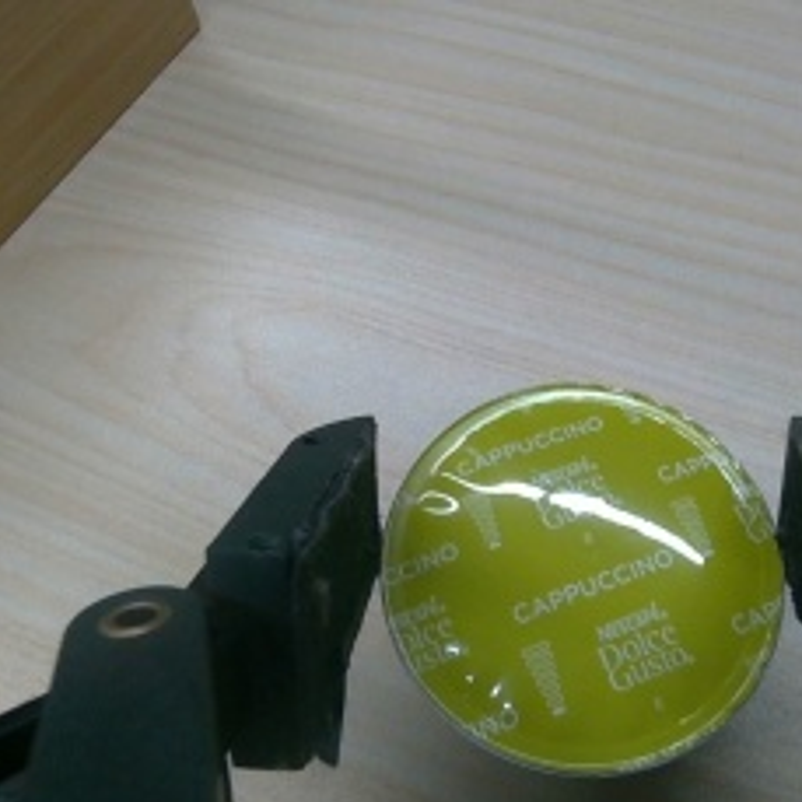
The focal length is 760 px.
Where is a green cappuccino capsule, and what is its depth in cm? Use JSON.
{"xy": [583, 579], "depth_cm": 8.5}
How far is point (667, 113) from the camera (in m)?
0.194
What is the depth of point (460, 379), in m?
0.155
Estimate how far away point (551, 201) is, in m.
0.179
